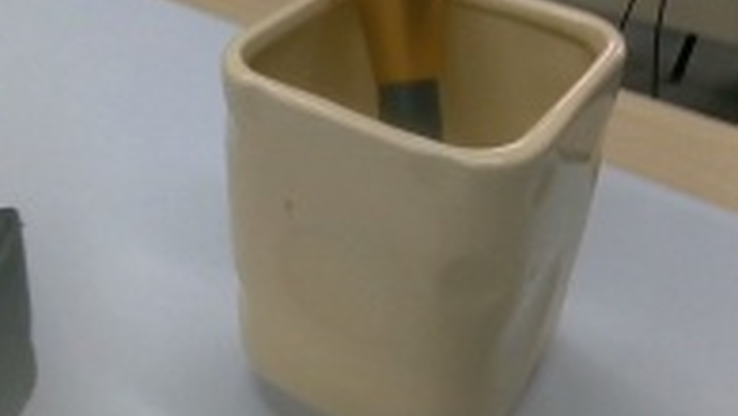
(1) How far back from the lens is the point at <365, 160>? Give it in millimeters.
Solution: 173 mm
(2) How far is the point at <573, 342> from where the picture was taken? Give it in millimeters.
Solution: 272 mm
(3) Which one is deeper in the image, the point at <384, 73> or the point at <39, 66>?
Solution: the point at <39, 66>
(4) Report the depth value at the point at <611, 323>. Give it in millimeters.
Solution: 280 mm
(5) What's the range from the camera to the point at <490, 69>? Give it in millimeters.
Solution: 234 mm
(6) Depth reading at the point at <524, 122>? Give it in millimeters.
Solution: 236 mm
